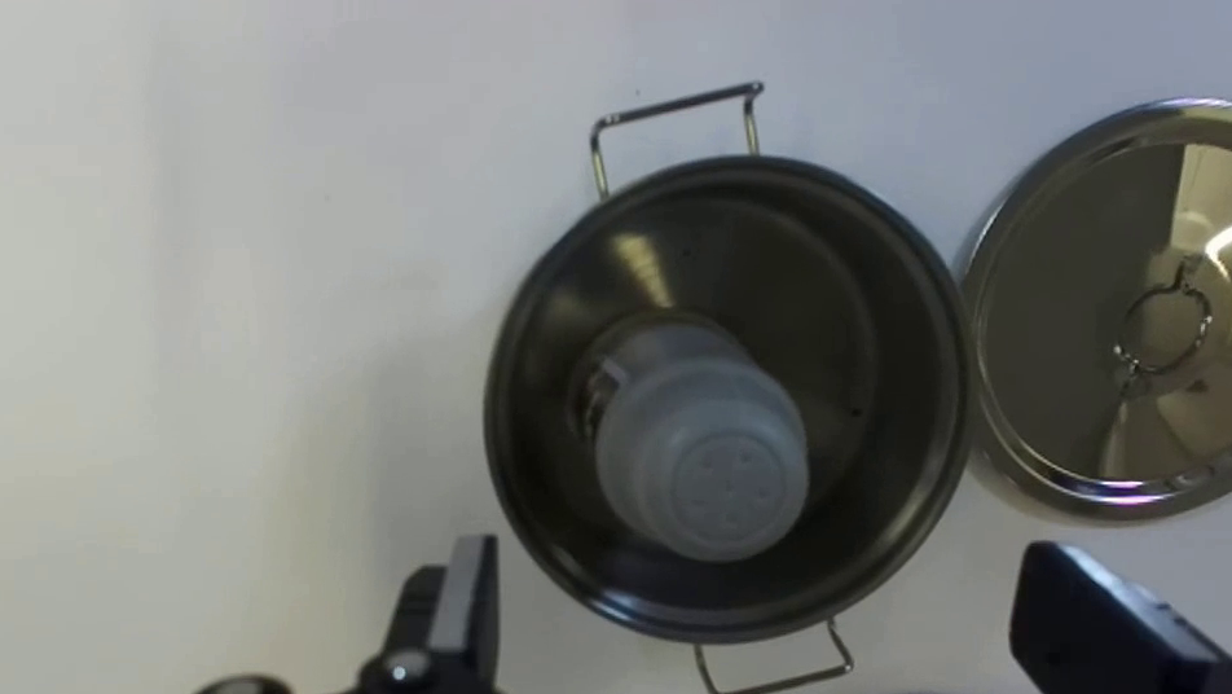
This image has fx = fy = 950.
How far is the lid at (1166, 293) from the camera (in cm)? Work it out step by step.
Actual size ≈ 9.6 cm
Edge pixels: (1142, 108), (1195, 503)
Size in pixels = √((1195 − 1142)² + (503 − 108)²) = 399 px
Distance from the camera = focal length × actual size ÷ size in pixels = 950 × 9.6 ÷ 399 = 22.9 cm
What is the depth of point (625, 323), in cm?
19.7
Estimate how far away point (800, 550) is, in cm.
21.6
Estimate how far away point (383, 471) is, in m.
0.229
